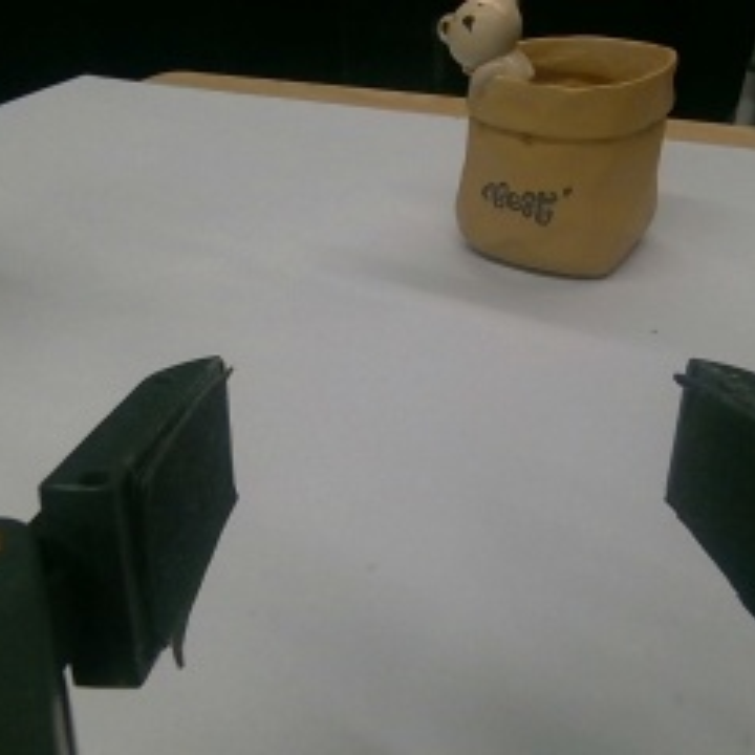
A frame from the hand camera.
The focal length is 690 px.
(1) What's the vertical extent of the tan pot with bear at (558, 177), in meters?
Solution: Roughly 0.077 meters.
